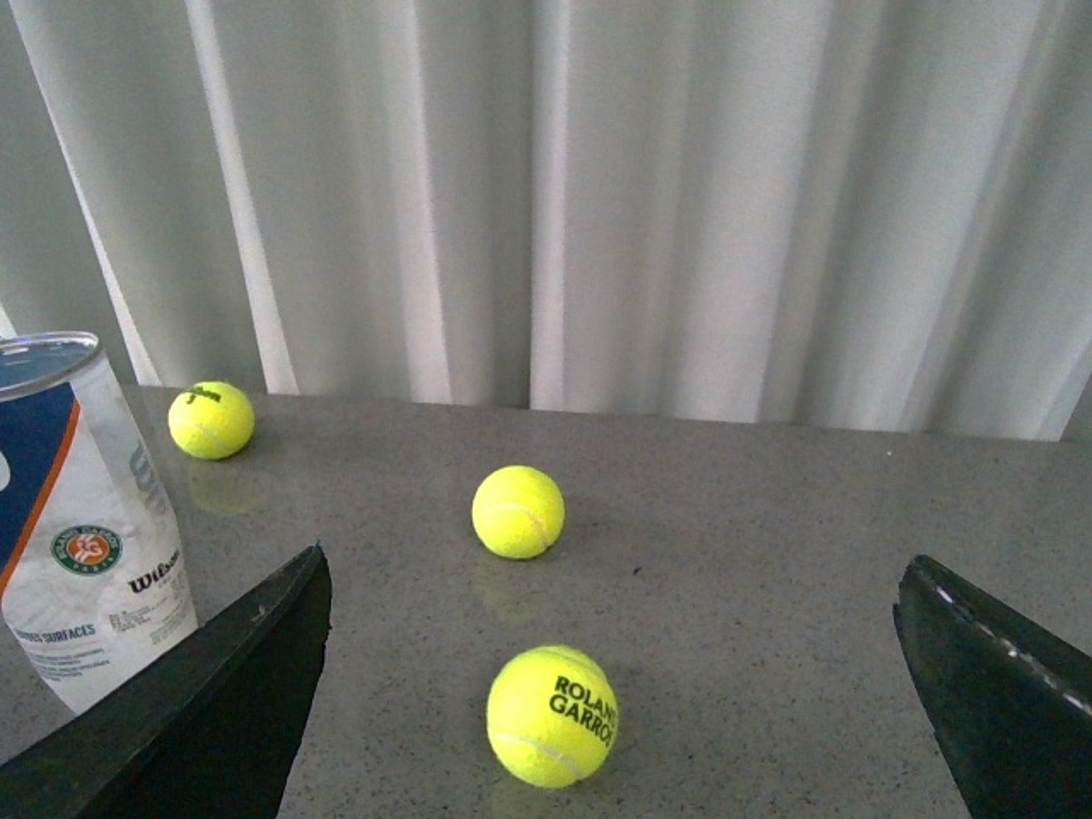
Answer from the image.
The true width of the yellow ball @ 551,712 is 6.6 centimetres.
The yellow ball @ 551,712 and the can @ 96,601 sit about 21.6 centimetres from each other.
Looking at the marked ball @ 210,418 and the can @ 96,601, the camera sits closer to the can.
